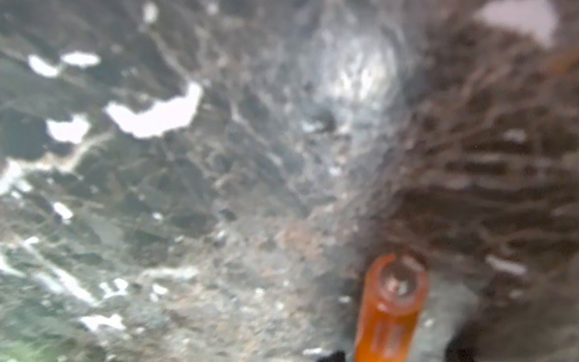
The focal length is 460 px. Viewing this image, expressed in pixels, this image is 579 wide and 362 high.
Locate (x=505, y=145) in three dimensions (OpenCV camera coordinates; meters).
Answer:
(0.028, -0.004, 0.055)

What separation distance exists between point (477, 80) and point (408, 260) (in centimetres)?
3.7

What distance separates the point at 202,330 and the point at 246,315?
2.1 cm

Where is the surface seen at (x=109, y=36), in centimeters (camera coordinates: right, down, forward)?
(-2.5, -2.0, 7.2)

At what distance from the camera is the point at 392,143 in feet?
0.206

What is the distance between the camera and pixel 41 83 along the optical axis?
0.284 ft

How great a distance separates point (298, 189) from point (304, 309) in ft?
0.117

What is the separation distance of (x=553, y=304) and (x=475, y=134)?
1.37 inches

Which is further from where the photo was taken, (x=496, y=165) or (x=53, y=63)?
(x=53, y=63)

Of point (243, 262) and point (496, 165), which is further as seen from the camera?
point (243, 262)

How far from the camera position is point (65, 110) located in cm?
8.9

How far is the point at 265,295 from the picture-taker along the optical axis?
0.106 metres

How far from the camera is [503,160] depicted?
2.23 inches

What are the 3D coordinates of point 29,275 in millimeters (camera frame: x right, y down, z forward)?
(-69, 23, 150)

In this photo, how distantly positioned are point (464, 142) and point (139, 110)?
5.2 cm

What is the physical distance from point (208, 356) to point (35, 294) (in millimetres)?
55

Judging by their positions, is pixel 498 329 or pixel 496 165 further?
pixel 498 329

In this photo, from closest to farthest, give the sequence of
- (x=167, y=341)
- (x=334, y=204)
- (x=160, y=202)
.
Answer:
(x=334, y=204), (x=160, y=202), (x=167, y=341)

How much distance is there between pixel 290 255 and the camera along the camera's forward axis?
92 mm

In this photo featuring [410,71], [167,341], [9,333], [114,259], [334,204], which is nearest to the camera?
[410,71]

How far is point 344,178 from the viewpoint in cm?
7.2

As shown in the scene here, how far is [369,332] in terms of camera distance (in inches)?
3.49

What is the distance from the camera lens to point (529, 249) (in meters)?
0.065
